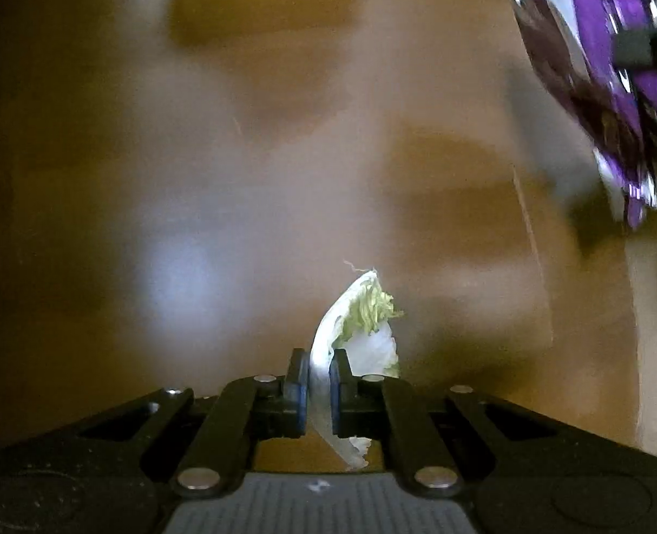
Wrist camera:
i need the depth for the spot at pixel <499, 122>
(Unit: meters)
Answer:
I'd estimate 0.292 m.
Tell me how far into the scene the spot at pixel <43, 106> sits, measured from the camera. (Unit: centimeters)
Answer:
24.0 cm or so.
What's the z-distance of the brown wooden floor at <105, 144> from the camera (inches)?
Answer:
The depth is 9.7 in.
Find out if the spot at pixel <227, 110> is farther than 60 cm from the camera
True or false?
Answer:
False
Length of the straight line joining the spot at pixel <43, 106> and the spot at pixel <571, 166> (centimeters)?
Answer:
About 43.9 cm apart.
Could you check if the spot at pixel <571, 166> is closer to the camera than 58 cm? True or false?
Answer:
True
